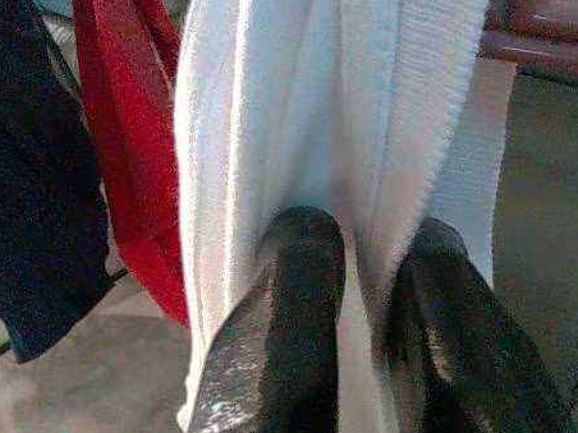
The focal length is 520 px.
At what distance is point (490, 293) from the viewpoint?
6.8 cm

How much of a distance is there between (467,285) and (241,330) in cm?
3.0

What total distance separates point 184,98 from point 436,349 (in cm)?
7.3

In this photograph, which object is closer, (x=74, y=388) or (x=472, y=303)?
(x=472, y=303)

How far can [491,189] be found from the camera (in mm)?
104

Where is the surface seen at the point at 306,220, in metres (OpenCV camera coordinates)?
(0.003, 0.001, 0.083)

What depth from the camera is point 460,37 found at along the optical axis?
2.56 inches

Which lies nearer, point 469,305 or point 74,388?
point 469,305

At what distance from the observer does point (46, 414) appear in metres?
0.884

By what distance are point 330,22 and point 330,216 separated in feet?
0.102

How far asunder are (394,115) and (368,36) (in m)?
0.012

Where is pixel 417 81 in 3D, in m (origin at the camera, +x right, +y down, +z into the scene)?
(0.018, -0.019, 0.070)

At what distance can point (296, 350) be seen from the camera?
60 millimetres

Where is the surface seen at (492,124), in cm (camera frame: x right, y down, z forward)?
(3.9, -1.7, 9.5)

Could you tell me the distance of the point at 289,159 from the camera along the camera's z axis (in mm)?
88

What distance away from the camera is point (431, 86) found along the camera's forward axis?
6.9 centimetres

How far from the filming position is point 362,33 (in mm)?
72

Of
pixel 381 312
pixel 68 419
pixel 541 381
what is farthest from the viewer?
pixel 68 419

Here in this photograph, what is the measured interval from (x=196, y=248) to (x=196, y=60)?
1.59 inches

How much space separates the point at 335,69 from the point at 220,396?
0.050m

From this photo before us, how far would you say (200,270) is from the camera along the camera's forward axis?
0.117 meters

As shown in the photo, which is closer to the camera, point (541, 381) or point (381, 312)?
point (541, 381)

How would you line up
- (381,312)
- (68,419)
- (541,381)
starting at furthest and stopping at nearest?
(68,419)
(381,312)
(541,381)
